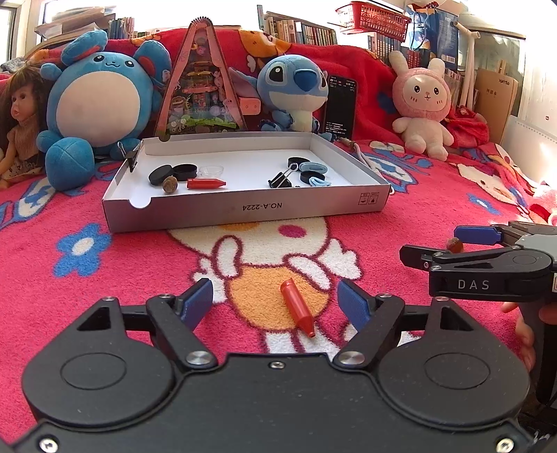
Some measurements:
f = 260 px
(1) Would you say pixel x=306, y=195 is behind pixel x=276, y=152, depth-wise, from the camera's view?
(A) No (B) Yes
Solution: A
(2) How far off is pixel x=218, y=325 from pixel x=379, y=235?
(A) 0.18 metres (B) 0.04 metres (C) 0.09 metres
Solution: A
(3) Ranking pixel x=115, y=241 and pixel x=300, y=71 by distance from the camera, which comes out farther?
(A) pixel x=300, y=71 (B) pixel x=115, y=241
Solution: A
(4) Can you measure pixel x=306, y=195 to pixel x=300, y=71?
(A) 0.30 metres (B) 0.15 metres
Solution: A
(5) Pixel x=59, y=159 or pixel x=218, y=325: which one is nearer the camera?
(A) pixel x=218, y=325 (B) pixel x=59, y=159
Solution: A
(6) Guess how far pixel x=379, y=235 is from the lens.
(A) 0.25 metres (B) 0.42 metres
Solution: A
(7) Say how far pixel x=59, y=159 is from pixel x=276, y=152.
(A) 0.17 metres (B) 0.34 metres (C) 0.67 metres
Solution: B
